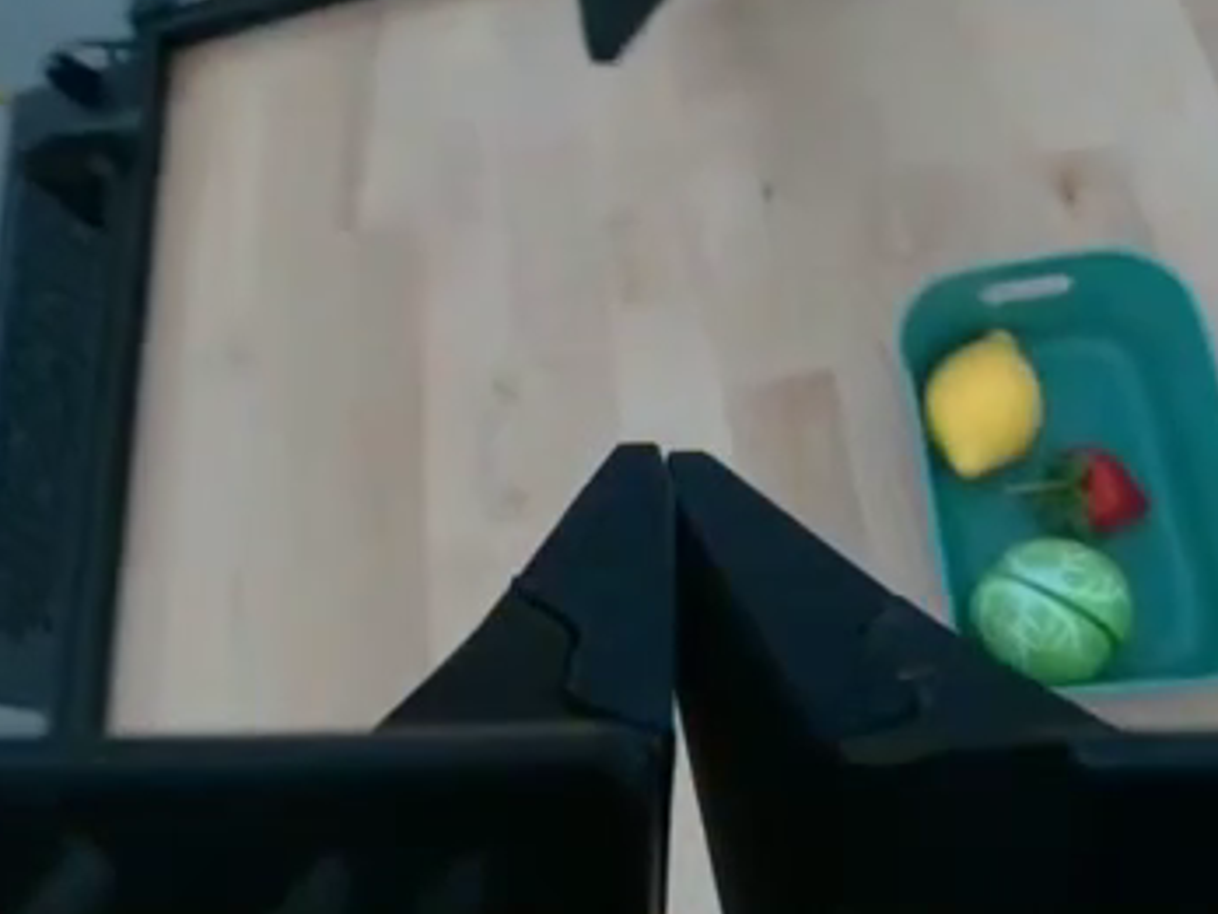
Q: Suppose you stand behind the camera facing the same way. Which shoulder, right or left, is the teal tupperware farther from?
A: left
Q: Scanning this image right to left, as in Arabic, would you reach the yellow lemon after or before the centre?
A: before
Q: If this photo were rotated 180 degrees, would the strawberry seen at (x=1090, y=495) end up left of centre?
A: yes
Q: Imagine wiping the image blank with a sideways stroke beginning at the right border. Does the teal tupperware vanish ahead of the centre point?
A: yes
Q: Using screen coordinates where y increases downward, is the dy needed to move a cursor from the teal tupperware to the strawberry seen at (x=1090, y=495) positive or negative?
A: positive
